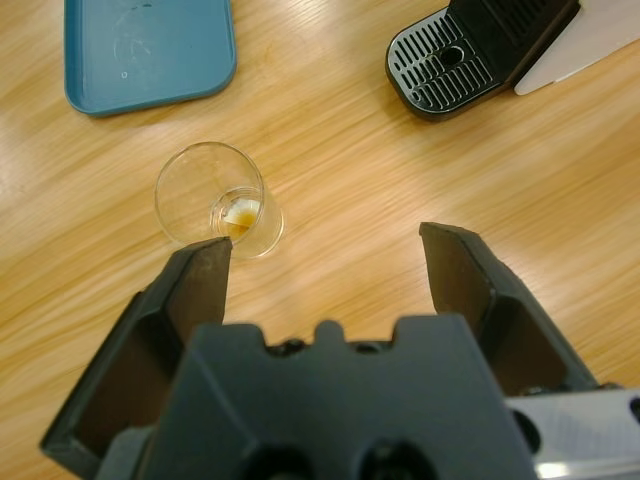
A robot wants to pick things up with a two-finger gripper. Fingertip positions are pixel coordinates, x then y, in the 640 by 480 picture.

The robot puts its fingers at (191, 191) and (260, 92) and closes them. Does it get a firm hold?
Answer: No

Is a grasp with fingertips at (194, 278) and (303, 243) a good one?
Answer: No

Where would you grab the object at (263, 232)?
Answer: [[188, 258], [257, 156]]

